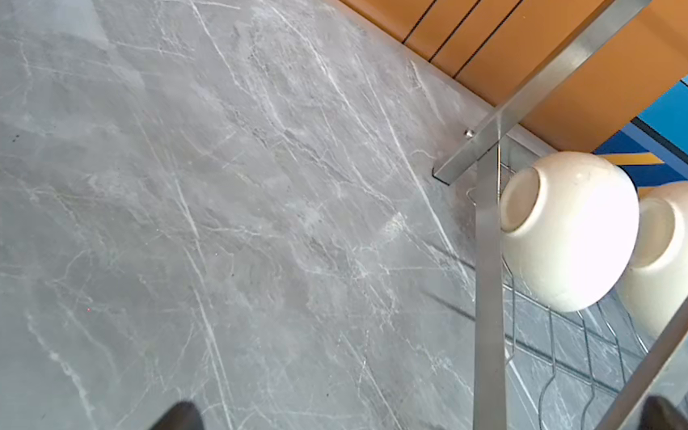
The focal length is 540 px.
Operator: Is the surface at (676, 171) more remote from the camera than the surface at (147, 288)?
Robot: yes
Operator: Which is the more faraway one, the surface at (65, 207) or the surface at (312, 254)? Reply in plain English.
Robot: It's the surface at (312, 254).
Operator: Please report how much more distance separates the camera from the surface at (444, 229) than from the surface at (500, 356). Reply in plain English.
Robot: The gap is 0.12 m.
Operator: the depth at the surface at (148, 11)? Reply in plain English.
Robot: Roughly 0.42 m.
Operator: what's the real distance the surface at (500, 356) to the surface at (676, 171)
Reply in plain English.
Robot: approx 0.46 m
